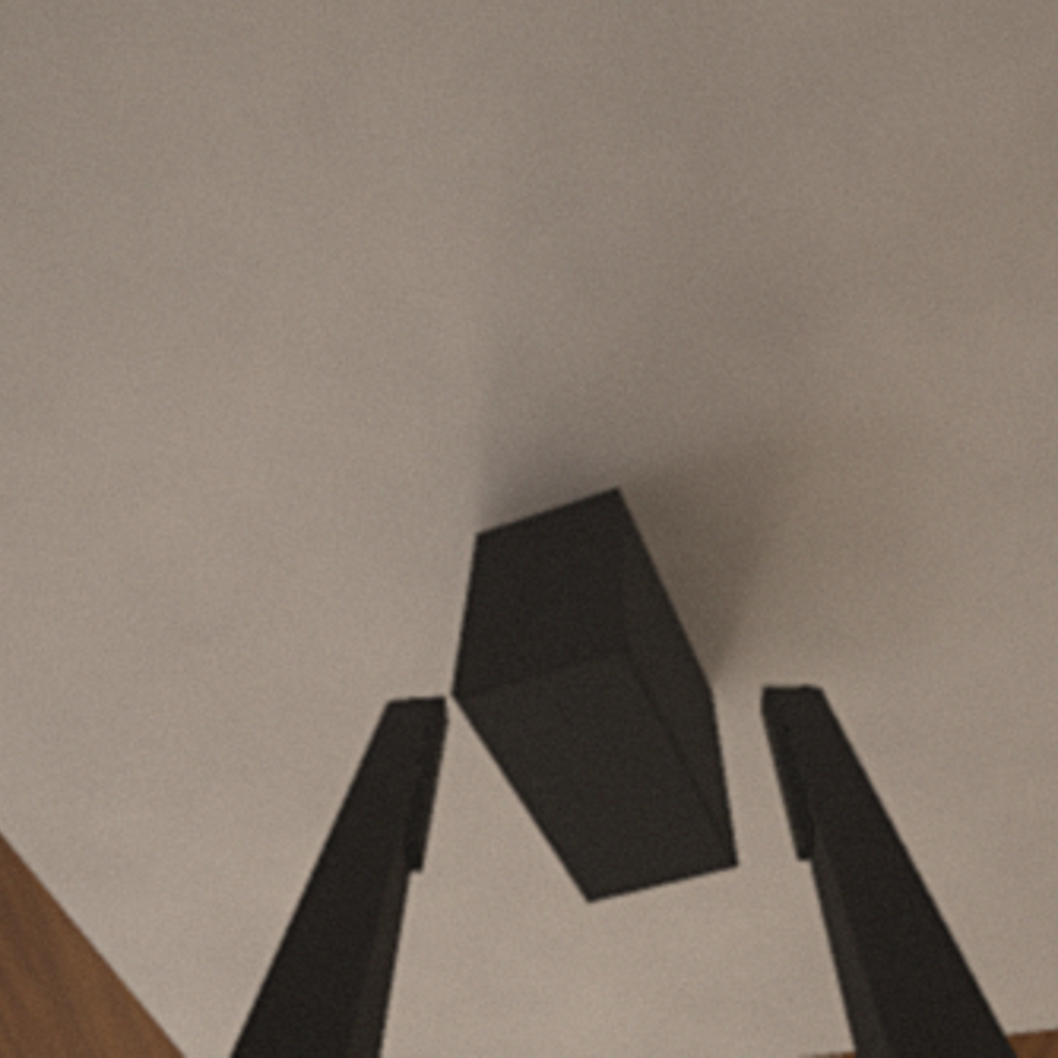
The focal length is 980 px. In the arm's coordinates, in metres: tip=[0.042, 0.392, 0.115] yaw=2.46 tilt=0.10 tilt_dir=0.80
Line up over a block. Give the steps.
Block: pixel (593, 698)
Spot straight below the gripper: (598, 451)
Gap right in the image ≈ -0.002 m
Gap up in the image ≈ -0.021 m
Image right, in the arm's axes = (cos(yaw), sin(yaw)) = (cos(2.46), sin(2.46)) = (-0.777, 0.630)
Image up, in the arm's axes = (-sin(yaw), cos(yaw)) = (-0.630, -0.777)
Move = gap right × image right + gap up × image up = -0.002 × (-0.777, 0.630) + (-0.021) × (-0.630, -0.777) = (0.015, 0.015) m
New position = tip + move = (0.042, 0.392) + (0.015, 0.015) = (0.057, 0.407) m
Length of the move = √(0.015² + 0.015²) = 0.021 m
Lined up already (within 0.02 m)? 0.021 ≥ 0.02, so no
